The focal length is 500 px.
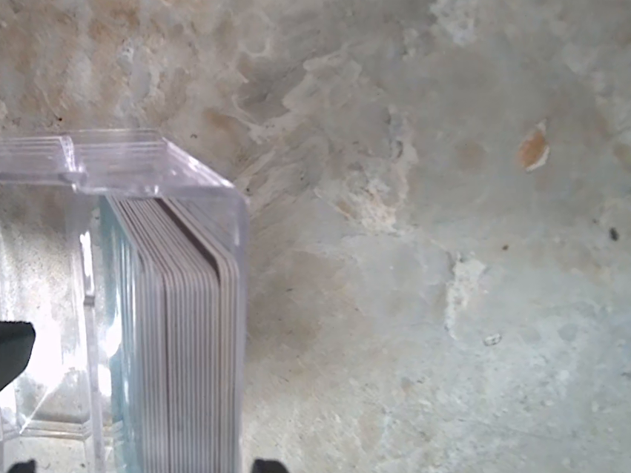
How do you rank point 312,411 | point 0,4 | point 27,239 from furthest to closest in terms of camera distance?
point 312,411, point 27,239, point 0,4

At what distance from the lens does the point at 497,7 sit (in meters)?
0.155

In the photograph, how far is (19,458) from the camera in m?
0.176

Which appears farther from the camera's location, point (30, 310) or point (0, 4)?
point (30, 310)

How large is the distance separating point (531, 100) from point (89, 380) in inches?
6.21

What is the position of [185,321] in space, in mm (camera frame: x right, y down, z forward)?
(-24, 15, 91)

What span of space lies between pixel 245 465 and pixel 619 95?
0.506 feet

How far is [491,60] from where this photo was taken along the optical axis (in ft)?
0.521

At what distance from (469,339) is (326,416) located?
5.1 centimetres

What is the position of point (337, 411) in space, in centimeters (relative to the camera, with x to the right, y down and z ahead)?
(0.5, 5.5, 18.6)

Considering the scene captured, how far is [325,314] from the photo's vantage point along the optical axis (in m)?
0.174

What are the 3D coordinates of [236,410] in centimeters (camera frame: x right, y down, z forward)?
(-1.6, 3.1, 9.8)

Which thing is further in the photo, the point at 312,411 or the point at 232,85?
the point at 312,411

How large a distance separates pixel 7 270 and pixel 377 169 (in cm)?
12.5

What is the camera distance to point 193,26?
141 millimetres

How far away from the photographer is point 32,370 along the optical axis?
6.43 inches

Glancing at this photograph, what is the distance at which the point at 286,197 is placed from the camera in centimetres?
16.1

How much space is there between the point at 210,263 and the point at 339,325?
0.299ft

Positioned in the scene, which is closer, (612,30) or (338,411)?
(612,30)

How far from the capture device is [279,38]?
5.78 inches

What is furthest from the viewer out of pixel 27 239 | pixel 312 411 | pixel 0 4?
pixel 312 411

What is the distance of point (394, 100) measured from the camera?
158 millimetres

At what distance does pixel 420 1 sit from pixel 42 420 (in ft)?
0.589
